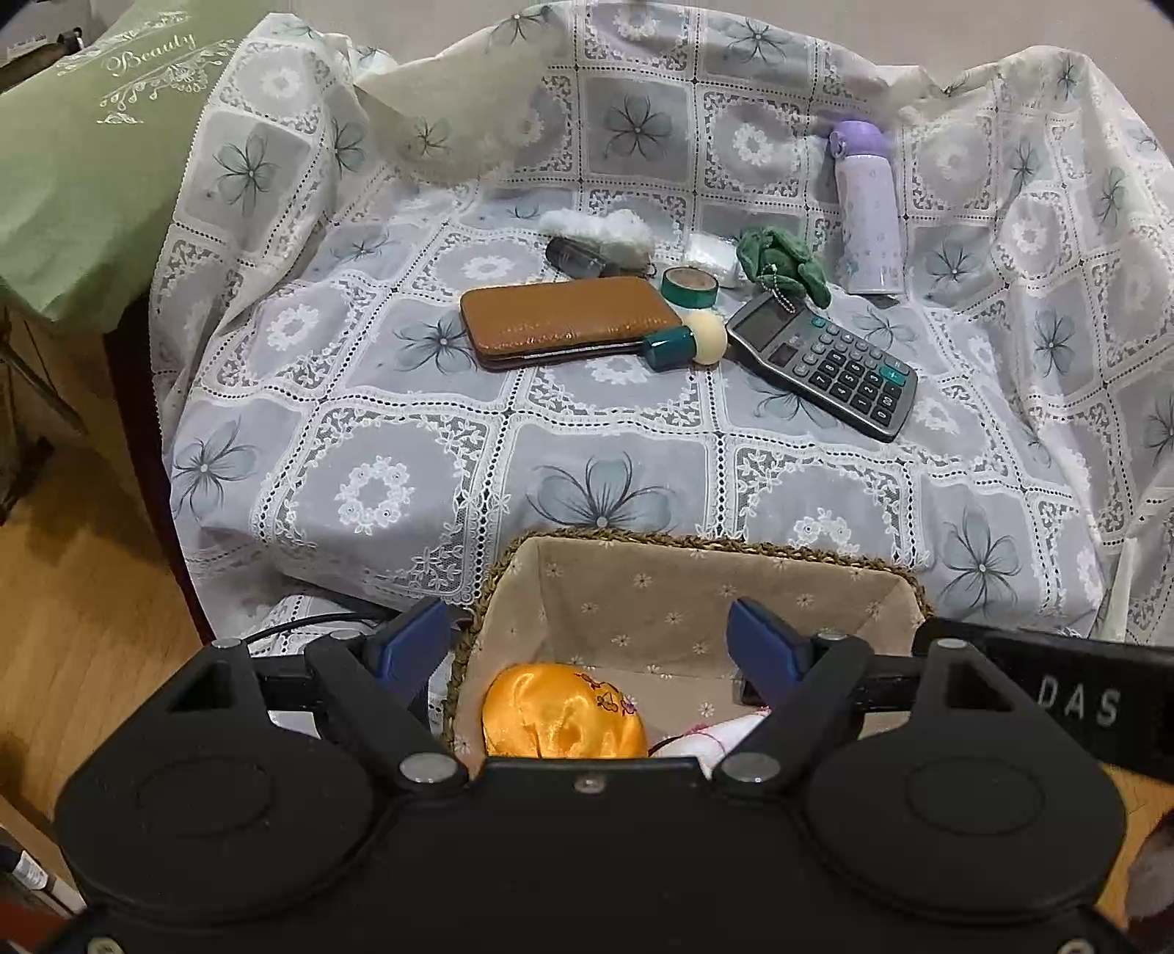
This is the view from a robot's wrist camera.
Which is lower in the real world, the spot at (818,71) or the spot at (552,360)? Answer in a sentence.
It's the spot at (552,360).
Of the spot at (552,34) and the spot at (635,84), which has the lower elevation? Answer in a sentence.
It's the spot at (635,84).
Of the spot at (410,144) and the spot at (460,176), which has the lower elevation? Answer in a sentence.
It's the spot at (460,176).
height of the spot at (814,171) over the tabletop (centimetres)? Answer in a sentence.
Its height is 7.9 cm.
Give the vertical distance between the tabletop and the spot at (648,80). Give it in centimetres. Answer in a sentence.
Its height is 14.4 cm.
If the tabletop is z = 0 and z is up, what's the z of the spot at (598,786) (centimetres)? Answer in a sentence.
It's 14.3 cm up.
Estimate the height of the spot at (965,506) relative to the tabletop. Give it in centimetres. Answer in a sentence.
It's 0.0 cm up.
